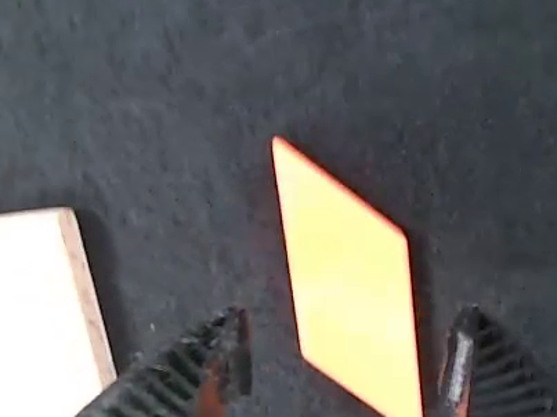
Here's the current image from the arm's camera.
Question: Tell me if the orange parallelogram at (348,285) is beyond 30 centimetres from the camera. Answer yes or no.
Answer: No

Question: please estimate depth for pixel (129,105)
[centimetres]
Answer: Estimated at 13.7 centimetres.

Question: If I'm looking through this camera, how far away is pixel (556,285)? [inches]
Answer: It's about 5.3 inches away.

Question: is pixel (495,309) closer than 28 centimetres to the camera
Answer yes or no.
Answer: Yes

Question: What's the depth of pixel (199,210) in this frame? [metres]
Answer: Somewhere near 0.140 metres.

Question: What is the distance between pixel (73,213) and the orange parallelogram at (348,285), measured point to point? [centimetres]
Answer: Estimated: 6.4 centimetres.

